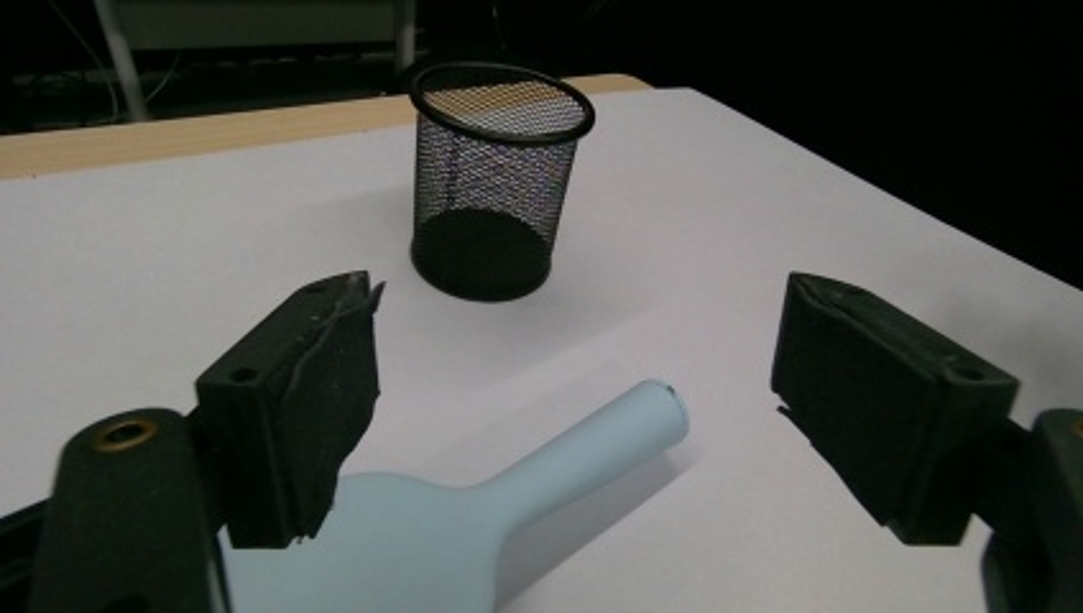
**Can you estimate how wide the cup at <507, 118> actually is? No need to be exact. Say it as you would aloud.**
seventy-seven millimetres

**Figure out the length of the cup at <507, 118>. No need to be exact. Say it as you would aloud.**
one hundred twenty-seven millimetres

**How far is the cup at <507, 118> from me, looking through this camera? No need to be exact. Say it as you would aloud.**
three hundred thirteen millimetres

